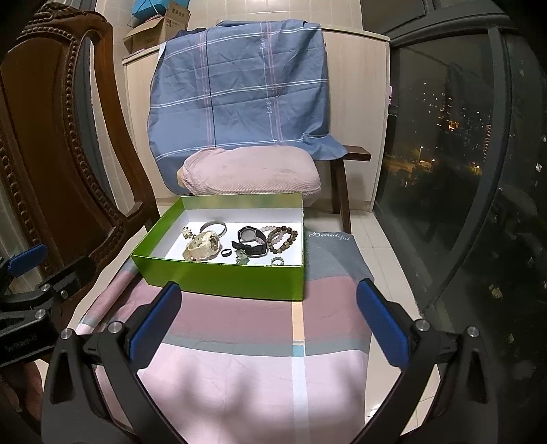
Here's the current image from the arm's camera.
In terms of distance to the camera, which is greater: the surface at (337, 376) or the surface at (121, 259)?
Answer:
the surface at (121, 259)
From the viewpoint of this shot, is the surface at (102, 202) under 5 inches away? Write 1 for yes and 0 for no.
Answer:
0
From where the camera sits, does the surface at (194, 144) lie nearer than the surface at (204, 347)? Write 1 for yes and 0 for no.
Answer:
0
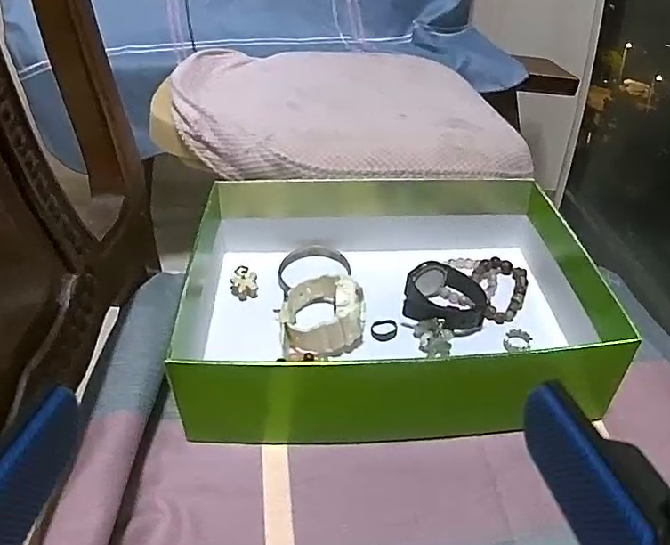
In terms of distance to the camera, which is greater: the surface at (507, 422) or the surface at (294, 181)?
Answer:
the surface at (294, 181)
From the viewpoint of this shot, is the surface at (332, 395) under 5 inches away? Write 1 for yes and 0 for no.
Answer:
0
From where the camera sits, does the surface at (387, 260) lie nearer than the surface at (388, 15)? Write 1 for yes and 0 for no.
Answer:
1
